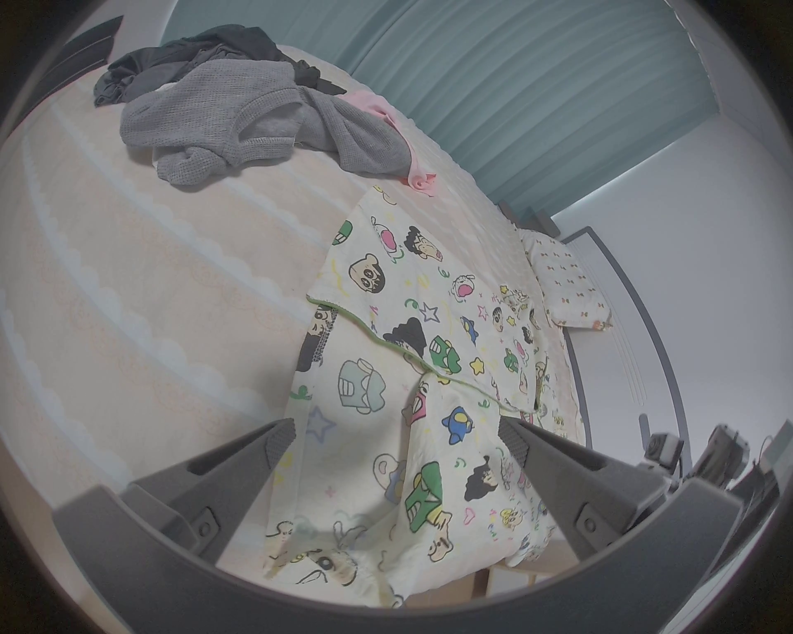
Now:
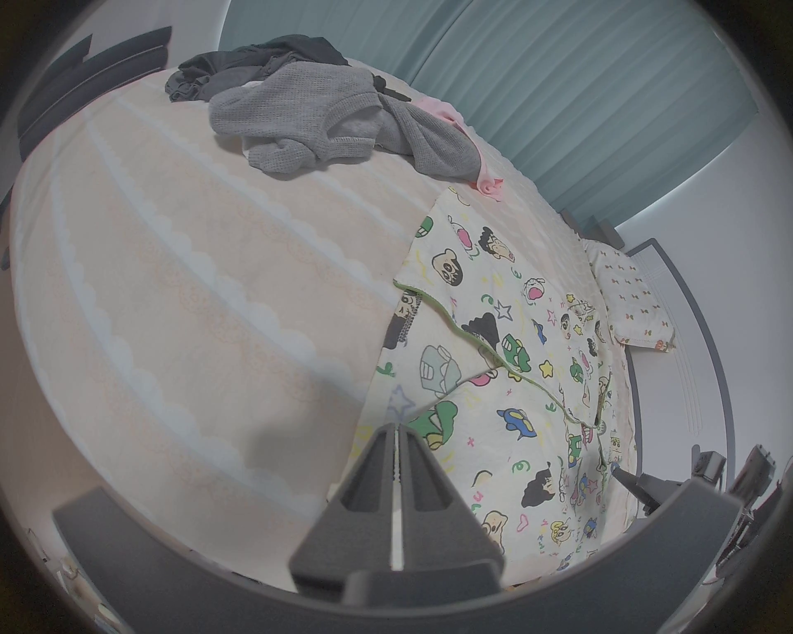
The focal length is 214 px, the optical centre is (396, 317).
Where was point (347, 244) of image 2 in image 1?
[255, 261]
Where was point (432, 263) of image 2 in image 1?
[349, 273]
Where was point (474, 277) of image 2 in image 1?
[397, 282]
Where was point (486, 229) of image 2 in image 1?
[412, 228]
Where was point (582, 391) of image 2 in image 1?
[518, 379]
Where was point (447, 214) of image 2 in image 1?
[371, 215]
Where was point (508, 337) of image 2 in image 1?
[437, 339]
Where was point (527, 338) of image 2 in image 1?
[456, 338]
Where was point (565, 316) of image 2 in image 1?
[497, 309]
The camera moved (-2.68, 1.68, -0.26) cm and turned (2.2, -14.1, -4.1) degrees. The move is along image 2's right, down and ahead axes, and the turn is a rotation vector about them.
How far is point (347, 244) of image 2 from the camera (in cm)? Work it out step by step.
Match in image 1: (255, 261)
Lens distortion: too large to triangulate
Depth ~ 17.5 cm
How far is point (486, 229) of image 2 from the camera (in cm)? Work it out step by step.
Match in image 1: (412, 228)
Lens distortion: too large to triangulate
Depth ~ 27.5 cm
